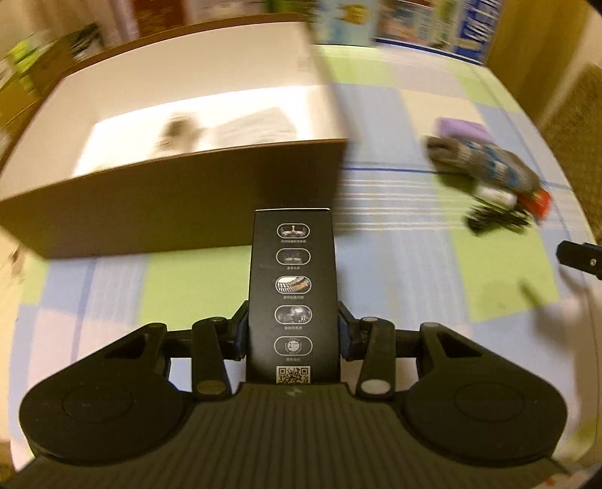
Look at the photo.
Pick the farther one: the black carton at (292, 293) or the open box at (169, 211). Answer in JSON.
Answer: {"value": "open box"}
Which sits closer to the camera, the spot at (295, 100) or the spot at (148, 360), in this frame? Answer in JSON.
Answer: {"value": "spot at (148, 360)"}
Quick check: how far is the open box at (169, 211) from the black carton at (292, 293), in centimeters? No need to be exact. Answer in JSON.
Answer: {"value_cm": 11}
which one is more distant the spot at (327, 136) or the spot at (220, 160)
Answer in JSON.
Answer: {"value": "spot at (327, 136)"}
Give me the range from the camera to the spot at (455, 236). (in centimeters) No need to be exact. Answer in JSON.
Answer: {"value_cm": 25}
